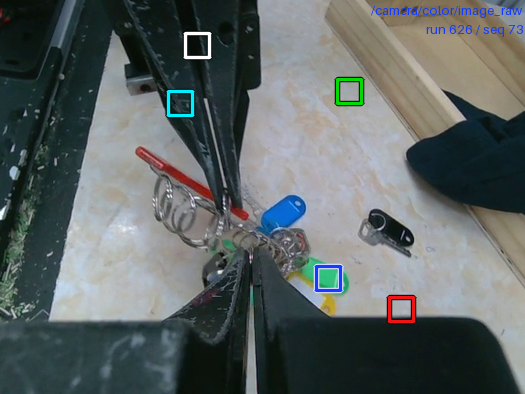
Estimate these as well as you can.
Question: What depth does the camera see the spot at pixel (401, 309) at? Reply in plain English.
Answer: That's 29.3 centimeters.

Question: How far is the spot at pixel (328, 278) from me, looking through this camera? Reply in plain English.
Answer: Looks like 28.4 centimeters.

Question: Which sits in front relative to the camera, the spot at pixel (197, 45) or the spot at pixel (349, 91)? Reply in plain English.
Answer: Should be the spot at pixel (197, 45).

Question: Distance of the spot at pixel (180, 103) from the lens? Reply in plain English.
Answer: Looks like 16.2 centimeters.

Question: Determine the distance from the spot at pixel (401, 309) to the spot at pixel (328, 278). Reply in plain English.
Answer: It comes to 7.0 centimeters.

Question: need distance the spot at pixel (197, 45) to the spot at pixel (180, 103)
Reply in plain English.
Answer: Somewhere around 2.7 centimeters.

